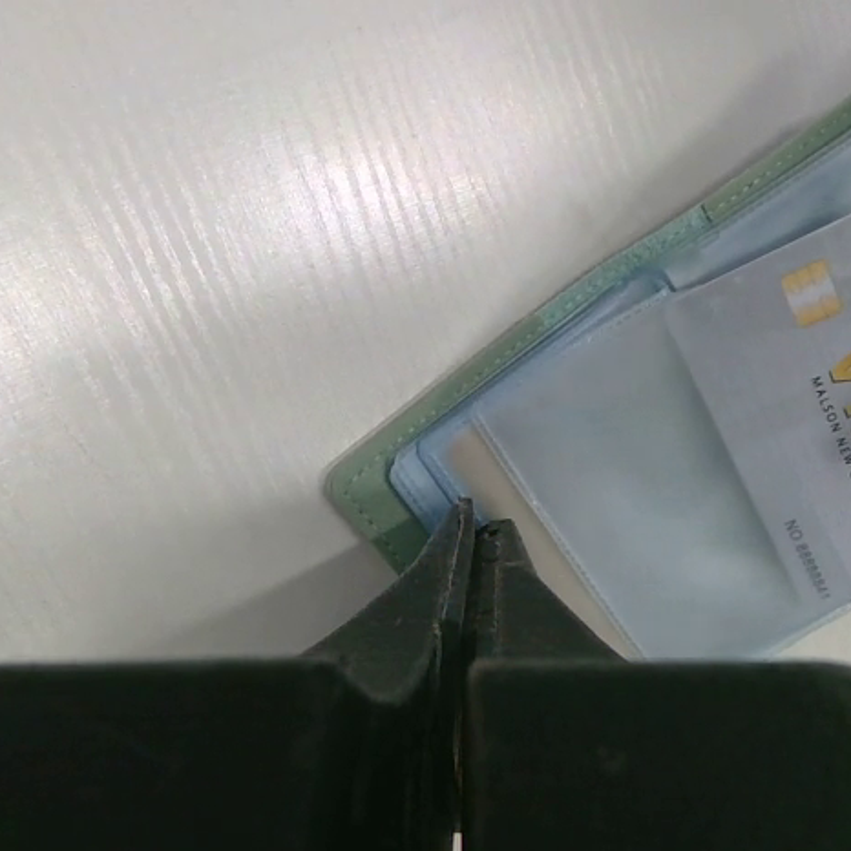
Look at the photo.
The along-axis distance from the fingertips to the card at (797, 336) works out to 1 inch.
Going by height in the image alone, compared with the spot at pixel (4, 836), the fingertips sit higher.
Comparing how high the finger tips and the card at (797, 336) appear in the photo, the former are lower.
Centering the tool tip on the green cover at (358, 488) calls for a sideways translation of 1 inch to the left.
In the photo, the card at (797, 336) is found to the right of the gripper.
